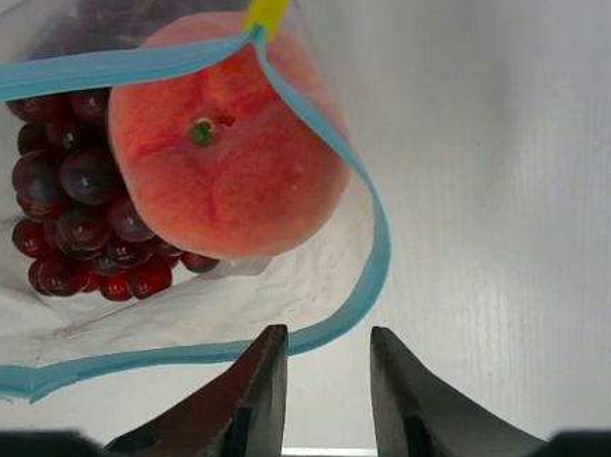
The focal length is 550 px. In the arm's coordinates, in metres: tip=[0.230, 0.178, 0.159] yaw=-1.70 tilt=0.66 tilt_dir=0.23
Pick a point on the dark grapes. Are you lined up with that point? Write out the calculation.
Dark grapes: pixel (82, 214)
Where the gripper would land, going straight down: (404, 236)
Gap right in the image ≈ -0.104 m
Gap up in the image ≈ 0.026 m
Image right, in the arm's axes = (cos(yaw), sin(yaw)) = (cos(-1.70), sin(-1.70)) = (-0.129, -0.992)
Image up, in the arm's axes = (-sin(yaw), cos(yaw)) = (0.992, -0.129)
Move = gap right * image right + gap up * image up = -0.104 * (-0.129, -0.992) + 0.026 * (0.992, -0.129) = (0.039, 0.100) m
Goal = tip + move = (0.230, 0.178) + (0.039, 0.100) = (0.269, 0.278) m
Length of the move = sqrt(0.039^2 + 0.100^2) = 0.107 m
Lined up (within 0.02 m)? 0.107 >= 0.02, so no
